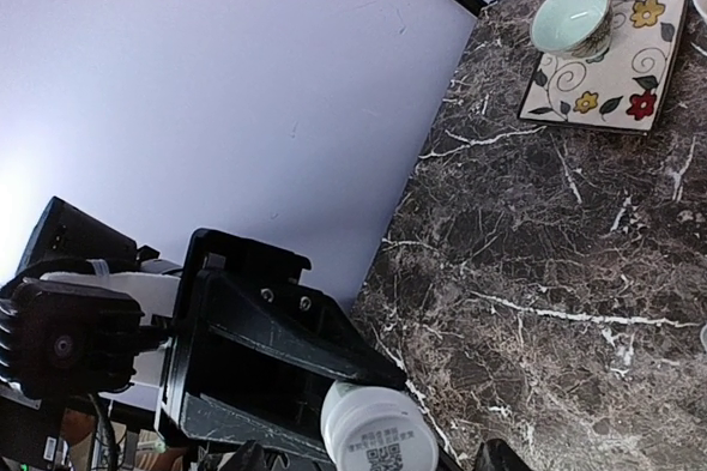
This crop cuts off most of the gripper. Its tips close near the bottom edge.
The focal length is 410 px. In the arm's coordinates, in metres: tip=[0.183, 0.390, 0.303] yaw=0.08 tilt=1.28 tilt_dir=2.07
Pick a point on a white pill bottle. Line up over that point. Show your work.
White pill bottle: pixel (381, 448)
Spot straight below the gripper: (373, 461)
Offset right in the picture ~ 0.005 m
Offset up in the picture ~ 0.003 m
Picture right, in the arm's axes = (cos(yaw), sin(yaw)) = (cos(0.08), sin(0.08)) = (0.997, 0.080)
Picture up, in the arm's axes = (-sin(yaw), cos(yaw)) = (-0.080, 0.997)
Move = offset right * picture right + offset up * picture up = 0.005 * (0.997, 0.080) + 0.003 * (-0.080, 0.997) = (0.005, 0.003) m
Target = tip + move = (0.183, 0.390) + (0.005, 0.003) = (0.188, 0.393) m
Distance to move = sqrt(0.005**2 + 0.003**2) = 0.006 m
Lined up before moving (within 0.02 m)? 0.006 < 0.02, so yes
